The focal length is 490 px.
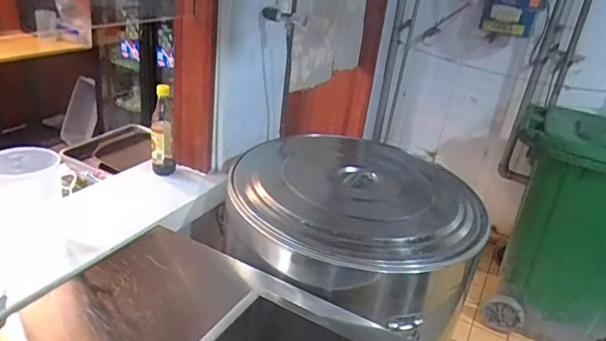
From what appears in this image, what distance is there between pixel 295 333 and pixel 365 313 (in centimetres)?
18.2

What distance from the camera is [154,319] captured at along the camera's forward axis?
89.7 cm

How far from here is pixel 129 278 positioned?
0.969m

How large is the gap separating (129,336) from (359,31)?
4.953 ft

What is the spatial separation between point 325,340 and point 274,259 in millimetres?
206

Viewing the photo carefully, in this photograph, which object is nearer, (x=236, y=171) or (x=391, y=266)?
(x=391, y=266)

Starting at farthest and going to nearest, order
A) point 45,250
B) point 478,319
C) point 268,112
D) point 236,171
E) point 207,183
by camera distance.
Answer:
point 478,319 > point 268,112 > point 207,183 > point 236,171 > point 45,250

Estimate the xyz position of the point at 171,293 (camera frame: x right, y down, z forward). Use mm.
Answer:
(-261, 244, 963)

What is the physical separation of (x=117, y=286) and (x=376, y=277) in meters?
0.513

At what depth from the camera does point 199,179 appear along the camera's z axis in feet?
4.511

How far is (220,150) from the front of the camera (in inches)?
54.53

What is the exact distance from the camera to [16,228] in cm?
96.8

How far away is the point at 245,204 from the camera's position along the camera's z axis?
1.088 m

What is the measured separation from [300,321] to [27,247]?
1.831 feet

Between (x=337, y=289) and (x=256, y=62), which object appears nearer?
(x=337, y=289)

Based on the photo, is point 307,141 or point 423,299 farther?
point 307,141

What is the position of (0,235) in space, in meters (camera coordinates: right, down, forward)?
(-0.585, 0.126, 0.938)

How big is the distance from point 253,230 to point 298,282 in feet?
0.479

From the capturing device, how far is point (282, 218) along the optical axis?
3.469ft

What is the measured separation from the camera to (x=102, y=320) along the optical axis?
33.85 inches

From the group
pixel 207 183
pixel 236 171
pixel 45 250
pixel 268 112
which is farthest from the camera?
pixel 268 112

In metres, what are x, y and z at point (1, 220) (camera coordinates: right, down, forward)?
(-0.593, 0.098, 0.954)

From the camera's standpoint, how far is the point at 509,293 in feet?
7.329
